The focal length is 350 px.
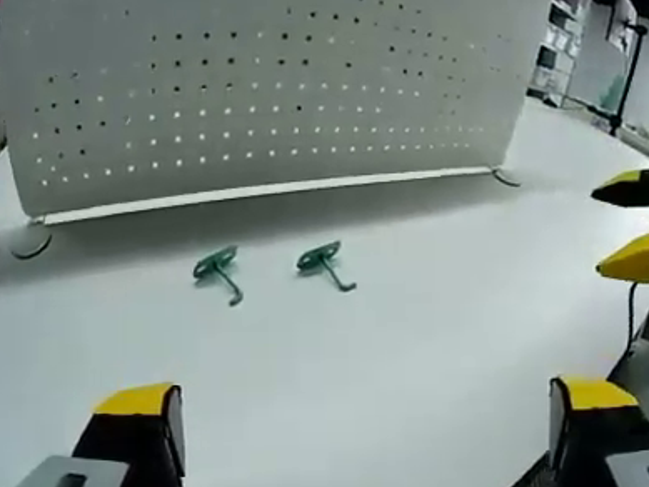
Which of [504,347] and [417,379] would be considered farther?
[504,347]

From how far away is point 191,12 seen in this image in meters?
0.252

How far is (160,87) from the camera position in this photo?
0.935 feet

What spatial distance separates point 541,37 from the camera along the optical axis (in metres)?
0.421

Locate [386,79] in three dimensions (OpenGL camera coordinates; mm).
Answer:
(69, 192, -377)

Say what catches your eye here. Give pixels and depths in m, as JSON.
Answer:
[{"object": "white perforated mounting plate", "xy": [261, 27], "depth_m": 0.288}, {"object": "white counter", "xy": [327, 394], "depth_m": 0.217}]

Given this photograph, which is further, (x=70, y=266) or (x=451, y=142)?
(x=451, y=142)

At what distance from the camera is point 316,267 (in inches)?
12.43

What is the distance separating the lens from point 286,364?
233 mm

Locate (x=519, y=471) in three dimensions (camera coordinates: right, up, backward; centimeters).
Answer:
(12.2, -15.4, -17.0)

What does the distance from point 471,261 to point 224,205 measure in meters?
0.272

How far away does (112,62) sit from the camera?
248 millimetres

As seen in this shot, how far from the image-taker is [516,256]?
0.367 meters

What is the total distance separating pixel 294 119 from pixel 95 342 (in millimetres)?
291

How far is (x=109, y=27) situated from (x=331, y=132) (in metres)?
0.270

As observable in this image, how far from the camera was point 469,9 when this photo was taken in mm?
350

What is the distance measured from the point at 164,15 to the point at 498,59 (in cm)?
44.0

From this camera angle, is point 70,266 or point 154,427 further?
point 70,266
